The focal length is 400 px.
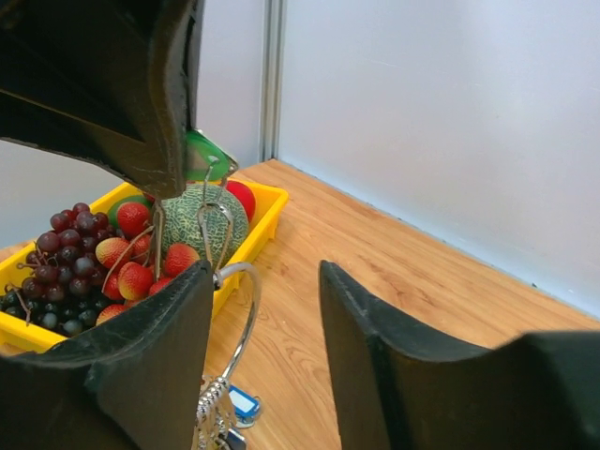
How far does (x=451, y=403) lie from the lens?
5.2 cm

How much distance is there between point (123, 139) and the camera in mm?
106

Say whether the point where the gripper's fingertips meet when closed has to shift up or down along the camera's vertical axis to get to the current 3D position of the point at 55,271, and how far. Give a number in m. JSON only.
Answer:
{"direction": "down", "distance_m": 0.031}

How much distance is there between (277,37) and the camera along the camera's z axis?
77.5 cm

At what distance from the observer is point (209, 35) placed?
0.691 m

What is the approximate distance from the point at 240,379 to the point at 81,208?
0.282 metres

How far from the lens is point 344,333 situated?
10.6 cm

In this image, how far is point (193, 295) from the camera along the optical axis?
0.361ft

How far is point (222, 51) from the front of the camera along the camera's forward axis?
2.370 feet

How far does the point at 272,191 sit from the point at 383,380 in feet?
1.825

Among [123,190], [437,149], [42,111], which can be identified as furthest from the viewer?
[437,149]

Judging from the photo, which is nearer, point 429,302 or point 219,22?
point 429,302

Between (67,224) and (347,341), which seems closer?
(347,341)

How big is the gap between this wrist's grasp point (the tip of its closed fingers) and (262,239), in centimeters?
42.0

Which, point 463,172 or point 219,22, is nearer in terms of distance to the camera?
point 463,172

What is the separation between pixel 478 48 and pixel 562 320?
366 millimetres

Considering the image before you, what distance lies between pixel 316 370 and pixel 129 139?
374 millimetres

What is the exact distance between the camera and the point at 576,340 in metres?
0.036

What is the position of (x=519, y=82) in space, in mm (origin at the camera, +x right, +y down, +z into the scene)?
(278, -181, 528)

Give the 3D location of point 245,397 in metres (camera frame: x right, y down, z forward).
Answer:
(-0.053, 0.167, 0.384)

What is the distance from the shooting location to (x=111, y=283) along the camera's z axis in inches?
16.76

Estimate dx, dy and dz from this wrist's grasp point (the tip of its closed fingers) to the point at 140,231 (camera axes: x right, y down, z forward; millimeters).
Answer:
(-166, -10, 300)

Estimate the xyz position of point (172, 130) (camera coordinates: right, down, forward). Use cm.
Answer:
(-3.2, -2.3, 9.7)

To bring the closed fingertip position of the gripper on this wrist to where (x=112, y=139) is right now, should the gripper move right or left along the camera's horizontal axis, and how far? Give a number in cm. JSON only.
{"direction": "left", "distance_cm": 3.5}

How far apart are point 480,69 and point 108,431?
61.4 cm

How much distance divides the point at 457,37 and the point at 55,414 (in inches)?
24.92

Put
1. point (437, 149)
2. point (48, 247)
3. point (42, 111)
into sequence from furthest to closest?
1. point (437, 149)
2. point (48, 247)
3. point (42, 111)
